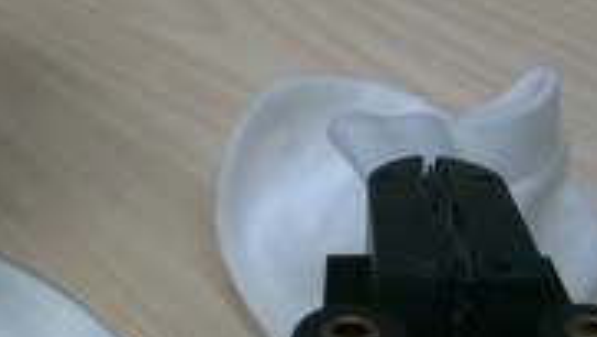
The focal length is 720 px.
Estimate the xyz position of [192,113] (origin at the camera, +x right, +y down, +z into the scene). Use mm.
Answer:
(-33, -17, 230)

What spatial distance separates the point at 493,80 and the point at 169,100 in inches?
4.06

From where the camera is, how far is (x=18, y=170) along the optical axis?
0.749ft

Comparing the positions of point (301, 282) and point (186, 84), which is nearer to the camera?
point (301, 282)

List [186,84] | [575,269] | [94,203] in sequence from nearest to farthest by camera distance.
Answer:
[575,269], [94,203], [186,84]

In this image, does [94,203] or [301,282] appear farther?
[94,203]

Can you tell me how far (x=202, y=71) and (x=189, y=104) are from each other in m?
0.014

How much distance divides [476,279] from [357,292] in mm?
17

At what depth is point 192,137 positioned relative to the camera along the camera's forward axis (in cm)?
22.5

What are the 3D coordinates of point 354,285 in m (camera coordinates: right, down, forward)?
(0.007, 0.014, 0.087)

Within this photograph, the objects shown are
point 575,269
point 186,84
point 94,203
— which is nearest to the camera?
point 575,269

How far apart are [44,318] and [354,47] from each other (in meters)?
0.124

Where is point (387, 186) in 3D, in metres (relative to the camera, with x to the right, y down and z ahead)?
(0.012, 0.002, 0.093)

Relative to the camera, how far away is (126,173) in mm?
221

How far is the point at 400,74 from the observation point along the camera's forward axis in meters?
0.228

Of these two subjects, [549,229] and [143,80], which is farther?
[143,80]

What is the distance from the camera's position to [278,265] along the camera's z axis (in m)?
0.189

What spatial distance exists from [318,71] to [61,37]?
0.094 meters

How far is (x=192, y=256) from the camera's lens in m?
0.202

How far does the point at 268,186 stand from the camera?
0.194m

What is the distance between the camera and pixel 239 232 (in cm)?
19.3

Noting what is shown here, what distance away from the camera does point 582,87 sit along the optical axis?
8.48 inches

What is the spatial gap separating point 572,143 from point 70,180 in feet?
0.492
